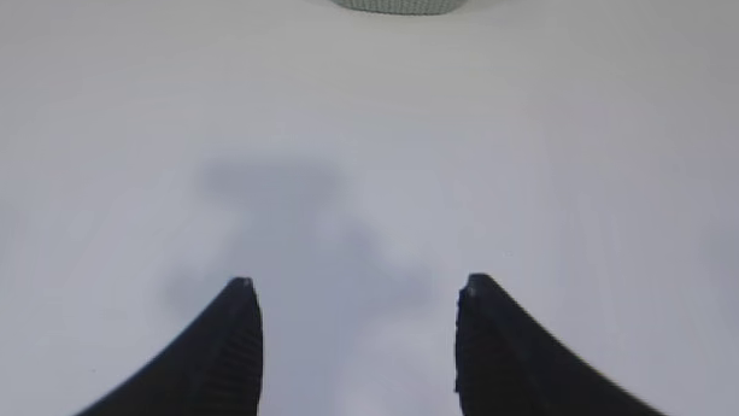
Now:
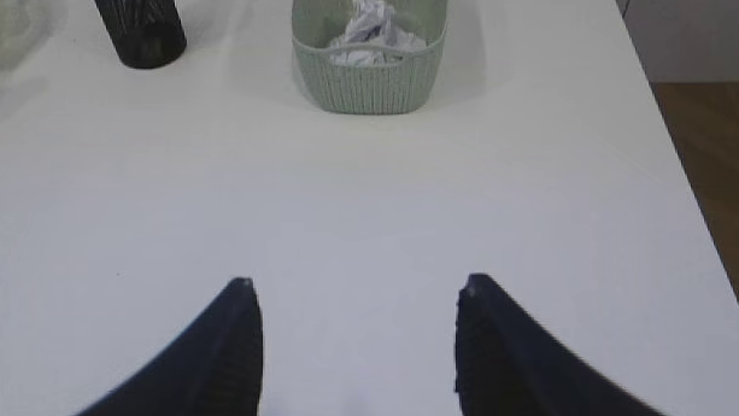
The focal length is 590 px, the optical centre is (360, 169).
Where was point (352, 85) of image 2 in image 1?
out of view
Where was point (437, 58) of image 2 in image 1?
out of view
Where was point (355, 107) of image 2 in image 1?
[378, 6]
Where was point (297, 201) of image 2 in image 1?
[304, 135]
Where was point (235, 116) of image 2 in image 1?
[226, 9]
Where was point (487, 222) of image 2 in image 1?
[536, 174]
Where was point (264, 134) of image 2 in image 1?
[263, 37]
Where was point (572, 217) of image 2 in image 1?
[641, 171]
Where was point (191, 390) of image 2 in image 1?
on the gripper
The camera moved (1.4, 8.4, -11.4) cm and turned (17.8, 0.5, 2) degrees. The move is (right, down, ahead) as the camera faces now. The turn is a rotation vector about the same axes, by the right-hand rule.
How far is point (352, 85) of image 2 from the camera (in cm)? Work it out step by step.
Same point in image 1: out of view, so can't triangulate
Estimated depth: about 57.4 cm
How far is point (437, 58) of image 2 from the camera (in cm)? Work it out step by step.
Same point in image 1: out of view, so can't triangulate
Estimated depth: about 56.5 cm
